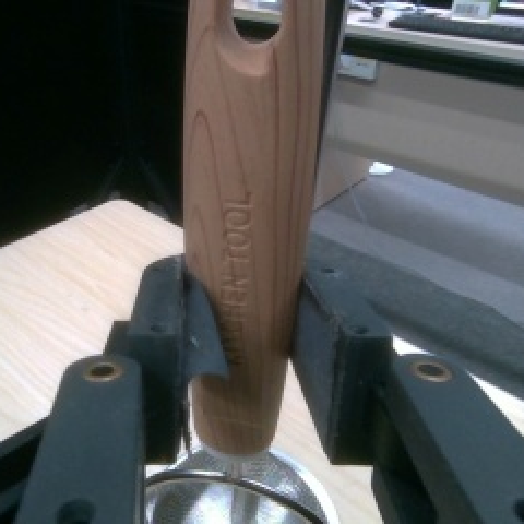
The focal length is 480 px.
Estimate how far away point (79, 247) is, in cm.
65.3
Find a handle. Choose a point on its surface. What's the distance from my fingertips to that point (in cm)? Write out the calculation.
Where the fingertips would meet: at (231, 289), depth ≈ 11.2 cm
Handle: at (254, 81), depth ≈ 7.6 cm
Ahead = object depth − fingertip depth = 7.6 − 11.2 = -3.6 cm
Right of the fingertips ≈ 0.1 cm
Down from the fingertips ≈ -3.5 cm
Straight-line distance = √(ahead² + right² + down²) = √((-3.6)² + 0.1² + (-3.5)²) = 5.0 cm
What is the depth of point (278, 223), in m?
0.085
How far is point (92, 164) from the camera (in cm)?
153.8
